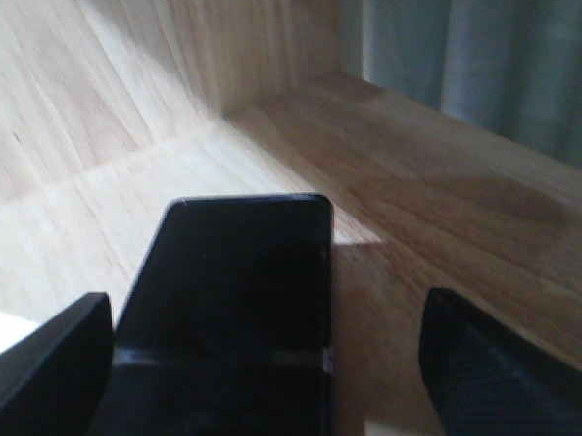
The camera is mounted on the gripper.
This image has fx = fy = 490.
[INFO] the phone in-plane fingertip correction: Left by 1 centimetre, down by 3 centimetres.
[INFO] tool tip to the phone along axis: 2 centimetres.
